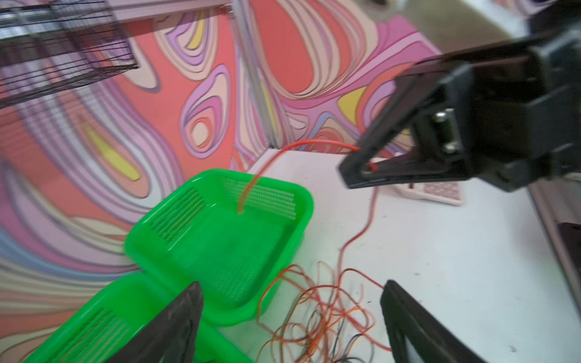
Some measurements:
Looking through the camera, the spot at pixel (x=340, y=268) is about 15.1 inches away.
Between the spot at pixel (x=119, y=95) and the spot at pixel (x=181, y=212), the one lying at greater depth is the spot at pixel (x=181, y=212).
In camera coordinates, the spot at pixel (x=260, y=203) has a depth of 20.2 inches.
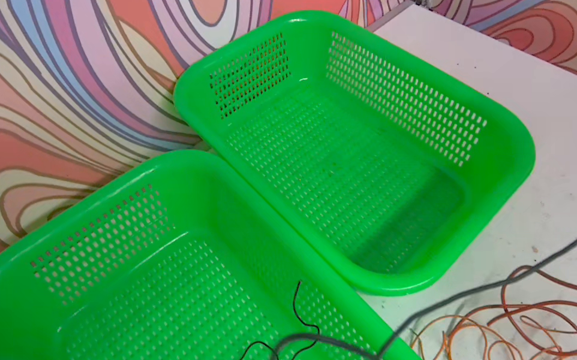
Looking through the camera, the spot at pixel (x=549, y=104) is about 23.1 inches away.
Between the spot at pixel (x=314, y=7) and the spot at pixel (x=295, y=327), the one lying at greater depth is the spot at pixel (x=314, y=7).
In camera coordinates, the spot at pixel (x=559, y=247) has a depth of 17.9 inches.
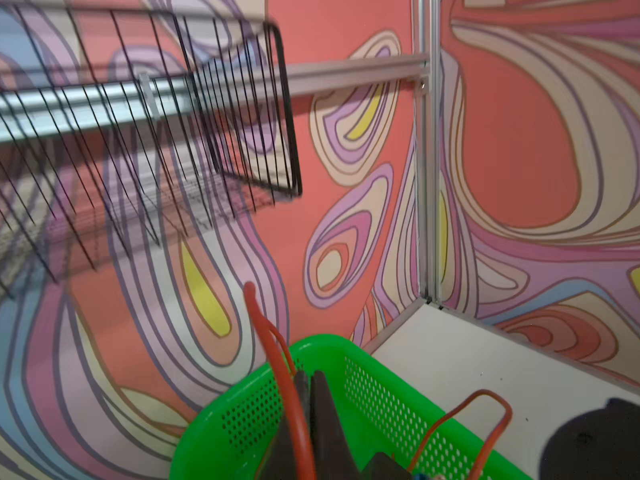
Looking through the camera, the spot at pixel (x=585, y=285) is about 17.4 inches away.
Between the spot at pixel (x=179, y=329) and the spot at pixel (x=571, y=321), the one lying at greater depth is the spot at pixel (x=571, y=321).
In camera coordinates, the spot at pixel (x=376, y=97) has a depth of 17.8 inches.
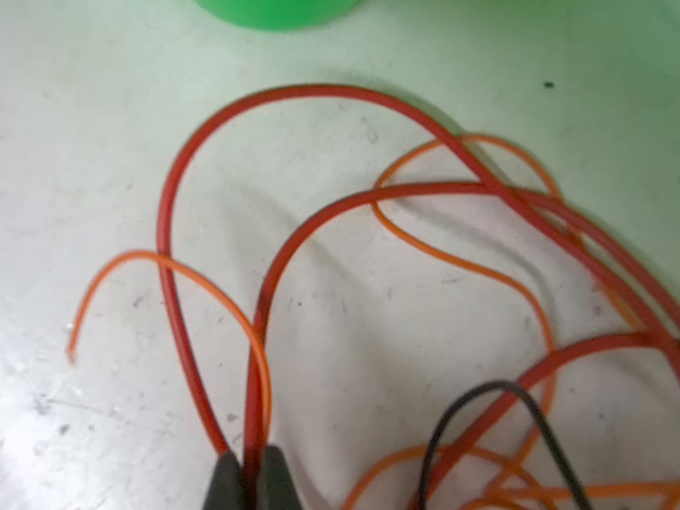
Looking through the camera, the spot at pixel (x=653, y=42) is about 6.1 inches away.
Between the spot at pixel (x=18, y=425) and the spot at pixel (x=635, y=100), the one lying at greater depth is the spot at pixel (x=635, y=100).
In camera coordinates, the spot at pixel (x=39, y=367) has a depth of 5.3 inches.
